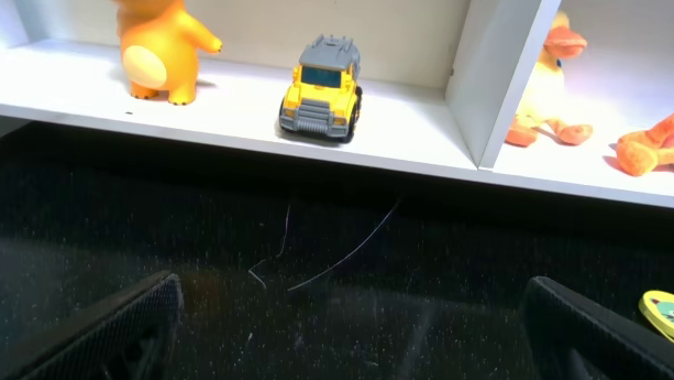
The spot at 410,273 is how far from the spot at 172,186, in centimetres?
26.3 centimetres

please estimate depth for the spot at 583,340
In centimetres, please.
7.3 centimetres

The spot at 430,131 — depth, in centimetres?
34.4 centimetres

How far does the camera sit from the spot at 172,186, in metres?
0.380 metres

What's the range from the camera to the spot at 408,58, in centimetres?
43.8 centimetres

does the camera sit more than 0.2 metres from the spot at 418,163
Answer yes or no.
Yes

